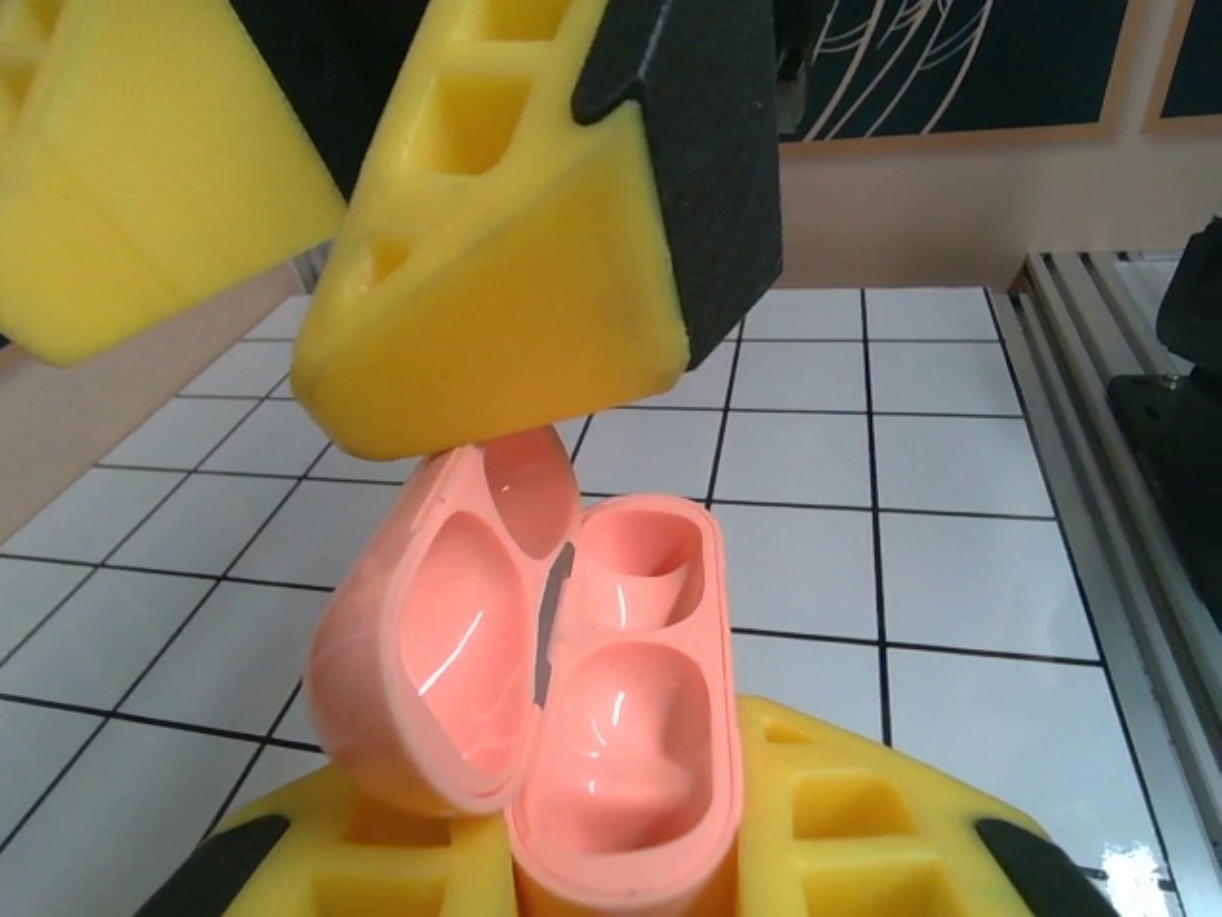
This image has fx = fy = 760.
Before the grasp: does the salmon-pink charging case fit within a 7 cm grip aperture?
yes
